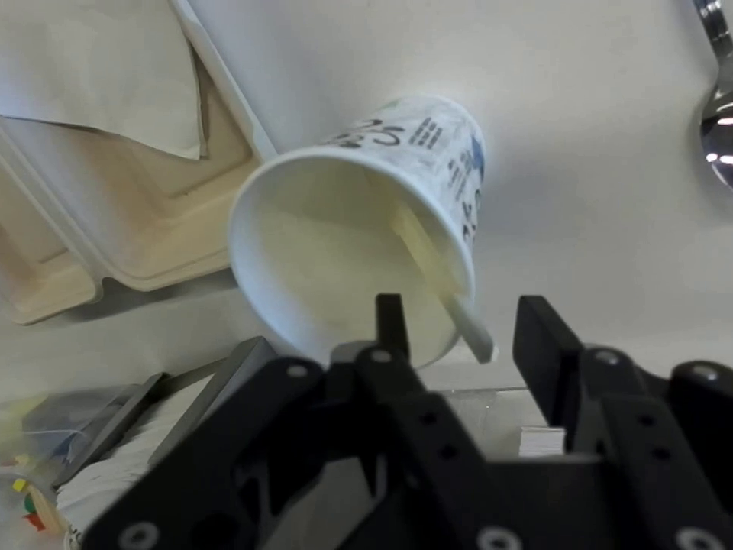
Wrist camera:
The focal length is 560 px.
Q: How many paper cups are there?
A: One paper cup.
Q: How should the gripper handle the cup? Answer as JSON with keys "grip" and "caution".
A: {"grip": "gentle pinch on the rim or sides", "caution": "avoid crushing the thin wall or dropping the stick inside"}
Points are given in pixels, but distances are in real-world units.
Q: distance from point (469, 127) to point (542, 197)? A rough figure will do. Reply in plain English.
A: As the crow flies, point (469, 127) to point (542, 197) is 5 cm.
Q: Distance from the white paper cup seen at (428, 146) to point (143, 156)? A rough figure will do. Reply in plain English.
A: The actual distance between point (143, 156) and the white paper cup seen at (428, 146) is close to 21 cm.
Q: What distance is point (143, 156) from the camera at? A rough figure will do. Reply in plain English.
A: The distance between the lens and point (143, 156) is 33 cm.
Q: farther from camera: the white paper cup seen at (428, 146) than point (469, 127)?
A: No
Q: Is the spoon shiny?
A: Yes, the spoon is shiny.
